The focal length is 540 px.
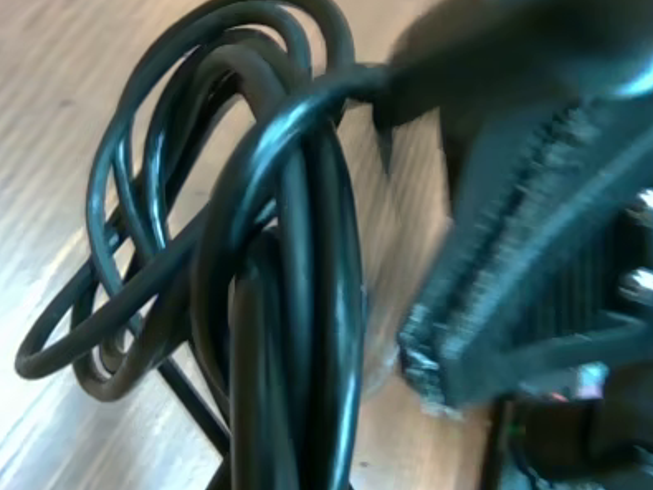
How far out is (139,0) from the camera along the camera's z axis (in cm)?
44.7

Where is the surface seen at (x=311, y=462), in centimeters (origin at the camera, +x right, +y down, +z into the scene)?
(-0.2, 3.1, 7.5)

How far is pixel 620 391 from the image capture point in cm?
36.1

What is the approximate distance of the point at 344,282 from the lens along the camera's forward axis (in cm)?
7.9

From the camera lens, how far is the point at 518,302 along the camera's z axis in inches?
4.51

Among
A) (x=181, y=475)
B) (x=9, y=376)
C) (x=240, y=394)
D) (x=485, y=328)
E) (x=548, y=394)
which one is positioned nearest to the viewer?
(x=240, y=394)

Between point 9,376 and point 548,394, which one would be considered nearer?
point 9,376

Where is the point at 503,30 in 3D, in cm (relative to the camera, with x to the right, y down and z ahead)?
(3.0, -3.6, 9.4)

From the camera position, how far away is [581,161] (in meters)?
0.119

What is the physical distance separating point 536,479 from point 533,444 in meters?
0.030

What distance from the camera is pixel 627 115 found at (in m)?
0.121

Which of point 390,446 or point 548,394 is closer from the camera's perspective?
point 390,446

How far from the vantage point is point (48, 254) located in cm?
33.8

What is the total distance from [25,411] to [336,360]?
296 millimetres

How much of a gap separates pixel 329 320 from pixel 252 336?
0.012m

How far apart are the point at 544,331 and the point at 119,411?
28.3 cm

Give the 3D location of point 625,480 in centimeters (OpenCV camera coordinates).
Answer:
(18.9, 15.0, 34.8)

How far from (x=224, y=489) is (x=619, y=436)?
0.355 metres

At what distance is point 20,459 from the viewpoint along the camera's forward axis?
0.290 meters

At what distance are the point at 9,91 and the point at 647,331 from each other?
39.8 cm

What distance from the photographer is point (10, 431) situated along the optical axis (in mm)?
292

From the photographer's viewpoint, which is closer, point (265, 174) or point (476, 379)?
point (265, 174)

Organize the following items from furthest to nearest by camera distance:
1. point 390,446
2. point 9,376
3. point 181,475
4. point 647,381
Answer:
point 390,446, point 647,381, point 181,475, point 9,376
